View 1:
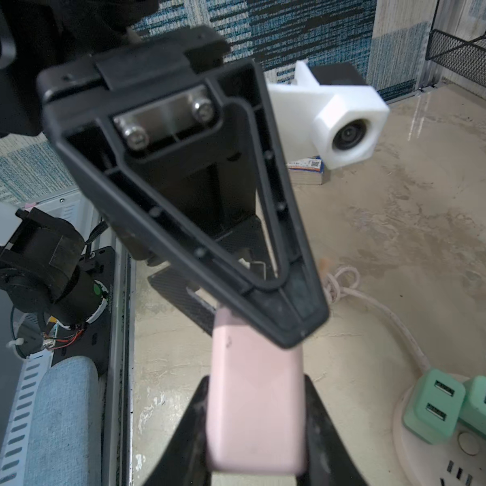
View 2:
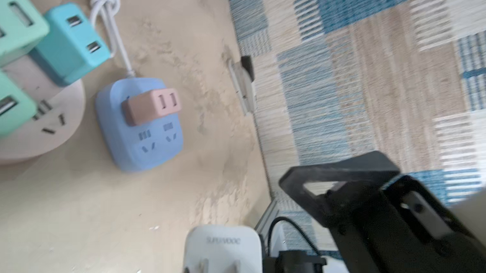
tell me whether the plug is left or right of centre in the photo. Left.
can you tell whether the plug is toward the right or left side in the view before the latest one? Right.
